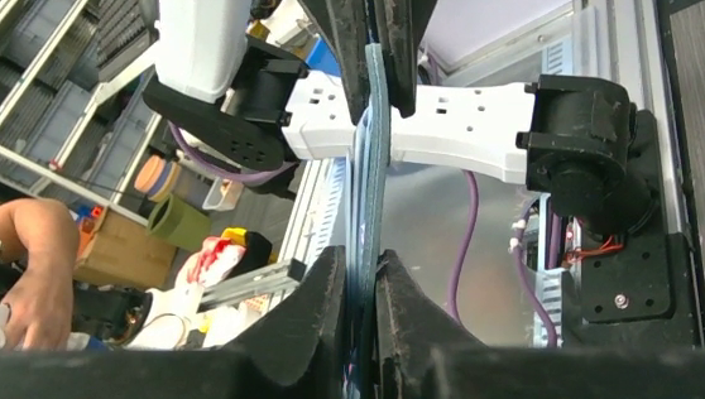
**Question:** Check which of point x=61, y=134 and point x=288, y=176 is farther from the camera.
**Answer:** Point x=61, y=134

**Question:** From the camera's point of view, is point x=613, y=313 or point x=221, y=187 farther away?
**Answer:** Point x=221, y=187

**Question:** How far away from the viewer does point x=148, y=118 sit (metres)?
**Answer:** 3.78 m

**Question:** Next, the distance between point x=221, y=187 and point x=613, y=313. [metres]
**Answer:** 3.11 m

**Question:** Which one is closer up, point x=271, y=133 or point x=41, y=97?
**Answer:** Point x=271, y=133

